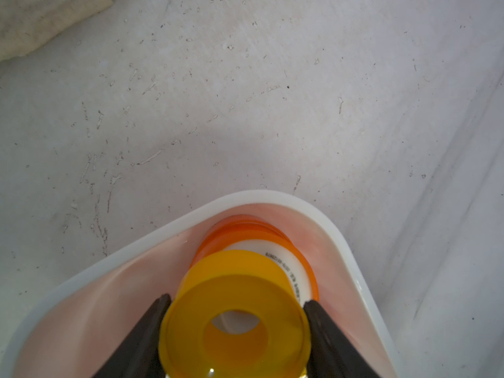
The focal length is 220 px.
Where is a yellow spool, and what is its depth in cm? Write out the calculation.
Position in the image: (235, 281)
Edges: (163, 318), (306, 318)
Span in the image = 306 - 163 = 143 px
Physical span ≈ 5.1 cm
Distance = focal length · physical span / span in the image = 220 · 5.1 / 143 = 7.8 cm
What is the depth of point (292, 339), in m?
0.08
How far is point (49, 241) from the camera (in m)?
0.15
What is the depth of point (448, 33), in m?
0.19
